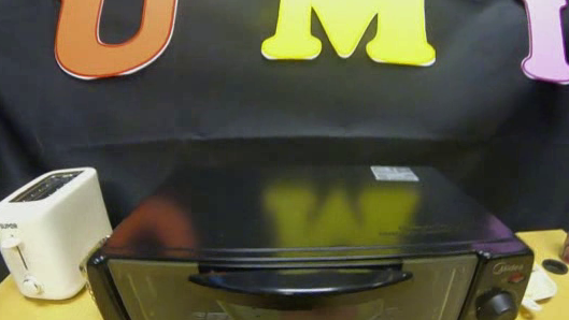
**Do you think the point at (370,70) or the handle at (300,281) is closer to the camera? Answer in a sentence.**
Between the point at (370,70) and the handle at (300,281), the one that comes first in depth is the handle at (300,281).

**Distance of the point at (258,83) from the lens? (in centimetres) Round it. Answer in a sentence.**
The point at (258,83) sits 60 centimetres from the camera.

**Which one's nearer, the point at (421,222) or the point at (188,88)? Answer in a sentence.**
Of the point at (421,222) and the point at (188,88), nearest the camera position is the point at (421,222).

**How much depth separates the point at (445,258) from the point at (81,182)? (in centimetres) Round it. Answer in a sentence.**
Measured from the camera, the point at (81,182) sits behind the point at (445,258) by 27 centimetres.

